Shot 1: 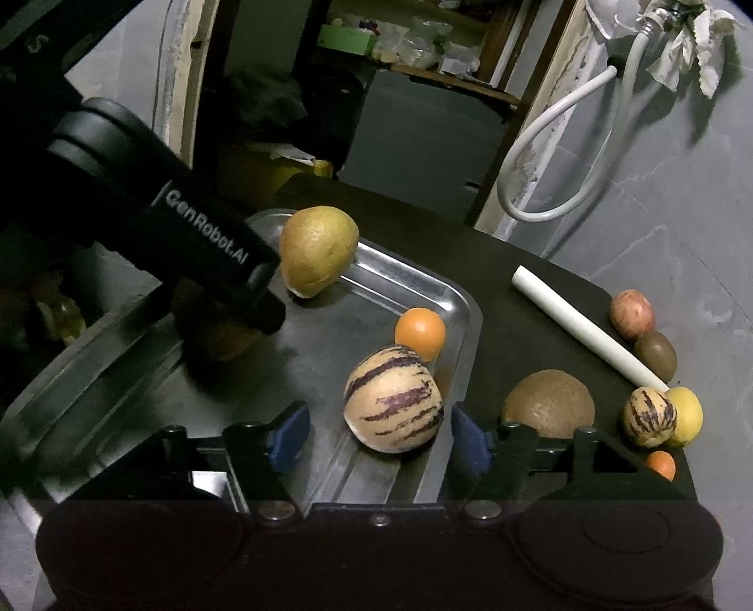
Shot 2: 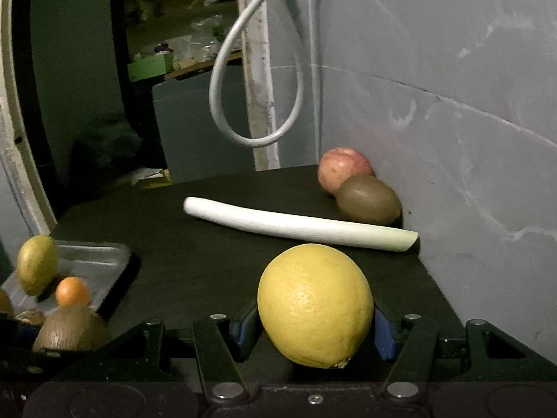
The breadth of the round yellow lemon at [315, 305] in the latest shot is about 0.050 metres.
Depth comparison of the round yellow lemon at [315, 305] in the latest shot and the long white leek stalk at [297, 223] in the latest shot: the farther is the long white leek stalk.
